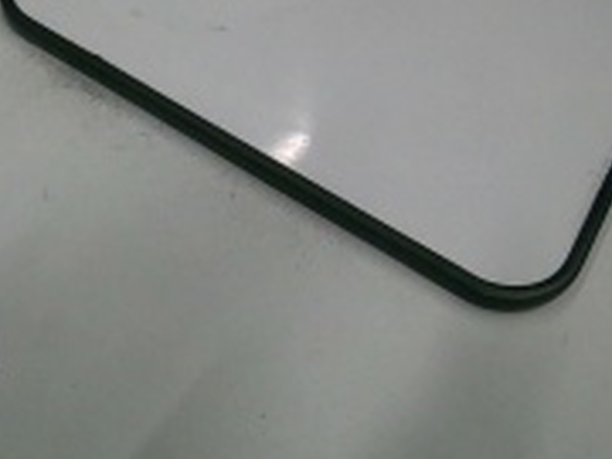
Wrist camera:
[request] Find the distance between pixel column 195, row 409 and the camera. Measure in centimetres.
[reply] 13.7 cm
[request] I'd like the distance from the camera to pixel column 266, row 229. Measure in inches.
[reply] 6.3 in
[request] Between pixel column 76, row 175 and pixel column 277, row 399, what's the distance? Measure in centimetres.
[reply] 6.7 cm
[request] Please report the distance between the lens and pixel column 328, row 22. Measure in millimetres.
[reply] 198 mm
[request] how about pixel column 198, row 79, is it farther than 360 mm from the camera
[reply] no
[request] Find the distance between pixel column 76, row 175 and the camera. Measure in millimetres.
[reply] 163 mm
